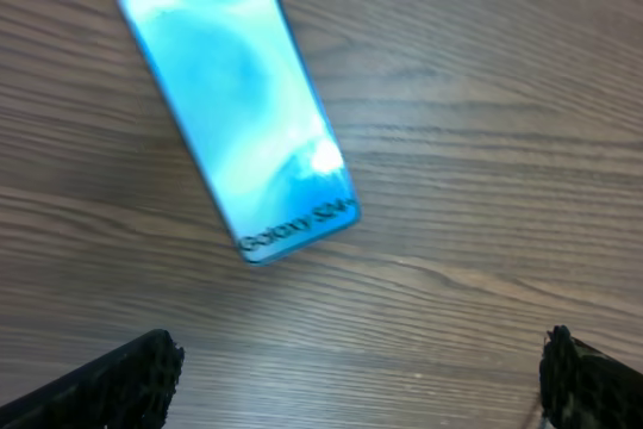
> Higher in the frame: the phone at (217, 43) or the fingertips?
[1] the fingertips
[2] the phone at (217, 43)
2
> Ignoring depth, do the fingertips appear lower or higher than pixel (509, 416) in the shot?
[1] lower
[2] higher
2
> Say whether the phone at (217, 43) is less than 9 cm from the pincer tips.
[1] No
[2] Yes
1
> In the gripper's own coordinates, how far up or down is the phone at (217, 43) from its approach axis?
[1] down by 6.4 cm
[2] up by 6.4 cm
2
